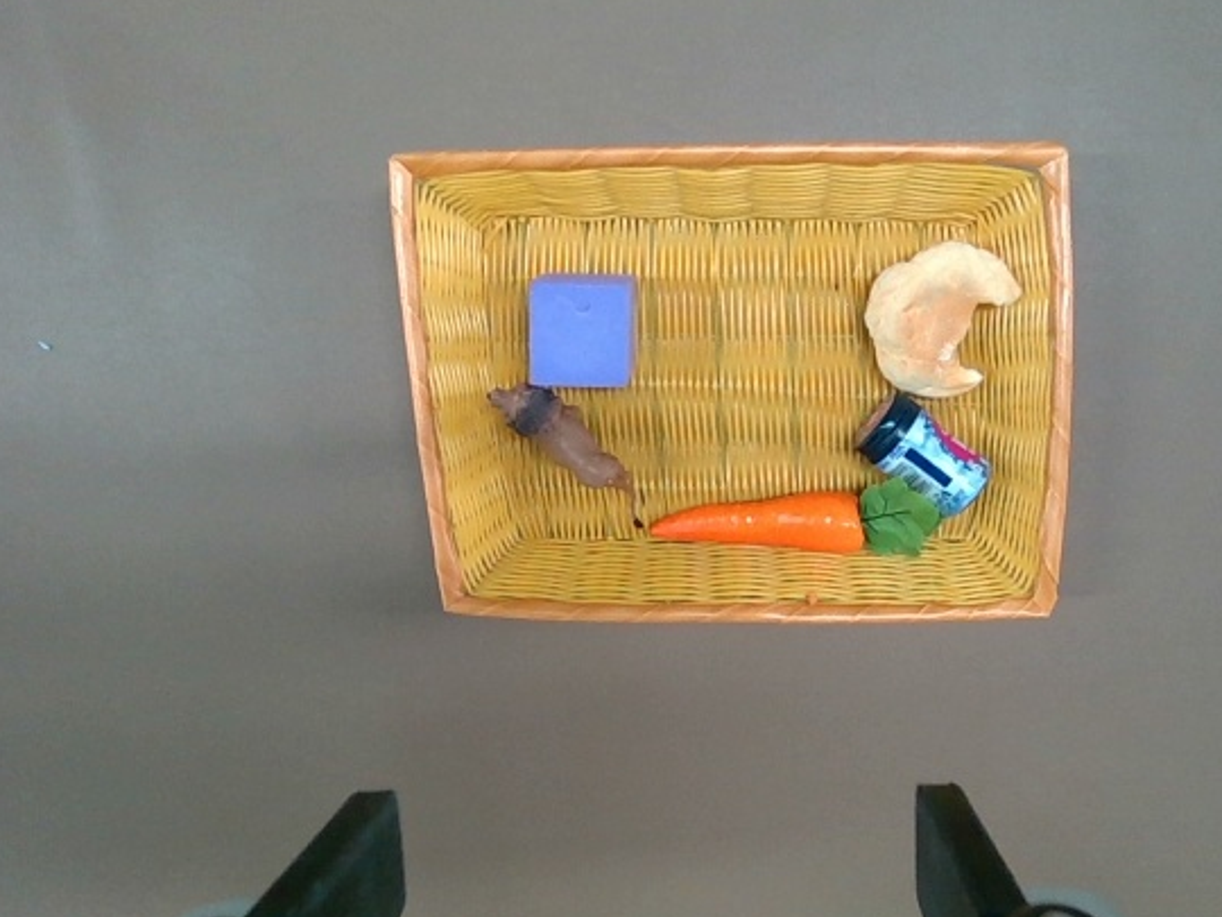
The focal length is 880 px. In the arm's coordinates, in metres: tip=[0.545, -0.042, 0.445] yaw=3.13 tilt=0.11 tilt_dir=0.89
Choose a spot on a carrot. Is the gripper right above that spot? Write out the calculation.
Carrot: at (802, 521)
Where the gripper would land: (740, 441)
Gap right in the image: about 0.040 m
Gap up in the image: about -0.048 m
Image right, in the arm's axes = (cos(yaw), sin(yaw)) = (cos(3.13), sin(3.13)) = (-1.000, 0.012)
Image up, in the arm's axes = (-sin(yaw), cos(yaw)) = (-0.012, -1.000)
Move = gap right * image right + gap up * image up = 0.040 * (-1.000, 0.012) + (-0.048) * (-0.012, -1.000) = (-0.039, 0.048) m
Target = tip + move = (0.545, -0.042) + (-0.039, 0.048) = (0.506, 0.006) m
Length of the move = sqrt((-0.039)^2 + 0.048^2) = 0.062 m
Lined up (within 0.02 m)? 0.062 >= 0.02, so no
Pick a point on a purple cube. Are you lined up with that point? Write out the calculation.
Purple cube: at (582, 313)
Where the gripper would land: (740, 441)
Gap right in the image: about -0.092 m
Gap up in the image: about 0.086 m
Image right, in the arm's axes = (cos(yaw), sin(yaw)) = (cos(3.13), sin(3.13)) = (-1.000, 0.012)
Image up, in the arm's axes = (-sin(yaw), cos(yaw)) = (-0.012, -1.000)
Move = gap right * image right + gap up * image up = -0.092 * (-1.000, 0.012) + 0.086 * (-0.012, -1.000) = (0.091, -0.087) m
Target = tip + move = (0.545, -0.042) + (0.091, -0.087) = (0.636, -0.129) m
Length of the move = sqrt(0.091^2 + (-0.087)^2) = 0.126 m
Lined up (within 0.02 m)? 0.126 >= 0.02, so no
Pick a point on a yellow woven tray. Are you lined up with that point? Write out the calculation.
Yellow woven tray: at (752, 245)
Where the gripper would land: (740, 441)
Gap right in the image: about 0.008 m
Gap up in the image: about 0.127 m
Image right, in the arm's axes = (cos(yaw), sin(yaw)) = (cos(3.13), sin(3.13)) = (-1.000, 0.012)
Image up, in the arm's axes = (-sin(yaw), cos(yaw)) = (-0.012, -1.000)
Move = gap right * image right + gap up * image up = 0.008 * (-1.000, 0.012) + 0.127 * (-0.012, -1.000) = (-0.010, -0.127) m
Target = tip + move = (0.545, -0.042) + (-0.010, -0.127) = (0.535, -0.169) m
Length of the move = sqrt((-0.010)^2 + (-0.127)^2) = 0.127 m
Lined up (within 0.02 m)? 0.127 >= 0.02, so no
